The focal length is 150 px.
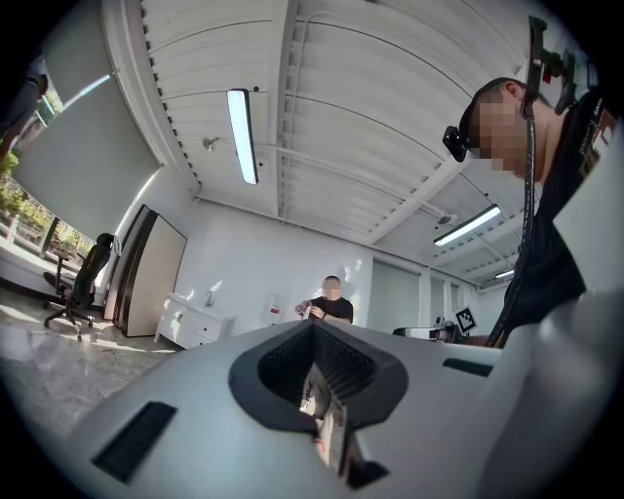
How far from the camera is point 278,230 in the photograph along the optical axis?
2.817 metres

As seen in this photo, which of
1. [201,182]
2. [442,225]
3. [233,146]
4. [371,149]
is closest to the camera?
[371,149]

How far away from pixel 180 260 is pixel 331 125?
10.519 ft

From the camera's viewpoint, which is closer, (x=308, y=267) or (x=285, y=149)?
(x=285, y=149)

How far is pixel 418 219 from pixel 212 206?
157.25 inches

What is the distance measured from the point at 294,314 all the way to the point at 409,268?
9.183 feet

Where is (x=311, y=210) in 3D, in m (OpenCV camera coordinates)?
(0.026, -0.712, 2.605)

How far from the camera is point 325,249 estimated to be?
284.1 centimetres

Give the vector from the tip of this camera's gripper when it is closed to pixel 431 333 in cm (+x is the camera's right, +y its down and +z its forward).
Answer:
(27.9, 14.8, 14.9)

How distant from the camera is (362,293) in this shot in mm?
2620

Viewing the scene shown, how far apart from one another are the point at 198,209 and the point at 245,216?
1.129 meters

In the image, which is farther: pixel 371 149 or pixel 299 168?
pixel 299 168

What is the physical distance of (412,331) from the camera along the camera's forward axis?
0.924ft

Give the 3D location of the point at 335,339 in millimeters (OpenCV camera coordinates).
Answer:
(17, 58, 84)

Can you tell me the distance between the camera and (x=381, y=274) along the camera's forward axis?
300.8 centimetres

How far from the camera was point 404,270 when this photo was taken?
124.22 inches

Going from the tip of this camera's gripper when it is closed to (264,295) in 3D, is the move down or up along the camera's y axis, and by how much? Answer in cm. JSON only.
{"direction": "down", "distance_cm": 73.1}

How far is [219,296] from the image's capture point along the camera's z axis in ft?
7.169

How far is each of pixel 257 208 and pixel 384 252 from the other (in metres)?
2.842

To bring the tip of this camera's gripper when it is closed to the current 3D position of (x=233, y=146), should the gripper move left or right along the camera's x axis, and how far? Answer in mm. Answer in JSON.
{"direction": "left", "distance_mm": 1075}

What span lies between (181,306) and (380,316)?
3.463m

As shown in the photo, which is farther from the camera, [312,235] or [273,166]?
[312,235]

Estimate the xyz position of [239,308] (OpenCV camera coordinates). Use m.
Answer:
(-1.163, 0.980, 2.181)

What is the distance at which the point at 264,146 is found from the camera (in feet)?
4.617

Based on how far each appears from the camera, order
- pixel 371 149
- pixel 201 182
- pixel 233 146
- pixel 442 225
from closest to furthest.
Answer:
pixel 371 149 → pixel 233 146 → pixel 442 225 → pixel 201 182

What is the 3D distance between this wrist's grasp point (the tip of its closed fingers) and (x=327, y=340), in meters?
0.021

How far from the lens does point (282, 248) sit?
269.6 centimetres
